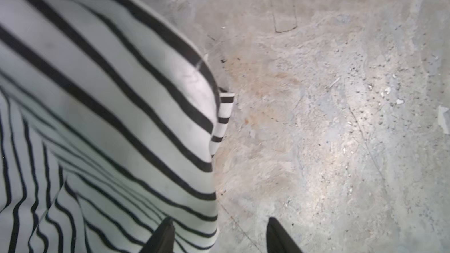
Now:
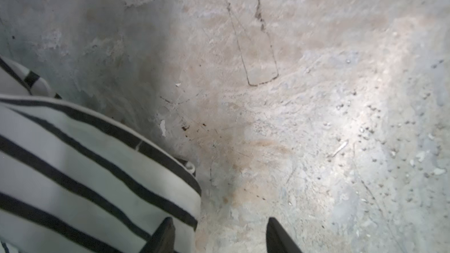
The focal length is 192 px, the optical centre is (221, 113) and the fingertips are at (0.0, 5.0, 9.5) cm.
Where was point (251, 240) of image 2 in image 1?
[262, 157]
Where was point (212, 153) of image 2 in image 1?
[241, 81]
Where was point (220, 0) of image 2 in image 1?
out of view
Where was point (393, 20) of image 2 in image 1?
out of view
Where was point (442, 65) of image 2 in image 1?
[400, 28]
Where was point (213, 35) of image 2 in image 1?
out of view
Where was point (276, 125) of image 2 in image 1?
[291, 62]
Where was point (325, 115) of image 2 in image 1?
[326, 57]
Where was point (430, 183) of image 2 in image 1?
[394, 110]
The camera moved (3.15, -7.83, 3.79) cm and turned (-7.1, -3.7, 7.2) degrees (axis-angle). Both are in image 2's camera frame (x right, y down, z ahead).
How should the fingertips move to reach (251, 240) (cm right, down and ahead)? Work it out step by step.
In image 1: (262, 157)
Lens distortion: small
With the camera's turn undone = (262, 157) rotated by (7.1, 3.7, -7.2) degrees = (278, 127)
Disparity in y = 127 - 240 = -113 px
Pixels from centre = 127 - 113 = 14 px
Depth = (focal length · move down - pixels from centre · move ahead) / disparity = (192 · (-7.83) - 14 · 3.79) / (-113) = (-1503.36 - 53.06) / (-113) = -1556.42 / (-113) = 13.8 cm
Right of the camera ≈ 2.1 cm
Down from the camera ≈ 8.6 cm
Offset = (right, down, depth) - fingertips = (2.1, 8.6, 13.8) - (0.0, 5.0, 9.5) = (2.1, 3.6, 4.3) cm
Between the fingers? no
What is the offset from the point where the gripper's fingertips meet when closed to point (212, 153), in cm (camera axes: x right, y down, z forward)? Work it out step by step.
In image 1: (241, 81)
Lens distortion: small
With the camera's turn undone = (241, 81) rotated by (7.1, 3.7, -7.2) degrees = (249, 52)
Disparity in y = 52 - 153 = -101 px
Pixels from centre = 52 - 113 = -61 px
Depth = (focal length · move down - pixels from centre · move ahead) / disparity = (192 · (-7.83) - (-61) · 3.79) / (-101) = (-1503.36 - (-231.19)) / (-101) = -1272.17 / (-101) = 12.6 cm
Right of the camera ≈ -0.6 cm
Down from the camera ≈ 2.4 cm
Offset = (right, down, depth) - fingertips = (-0.6, 2.4, 12.6) - (0.0, 5.0, 9.5) = (-0.6, -2.6, 3.1) cm
Between the fingers? no
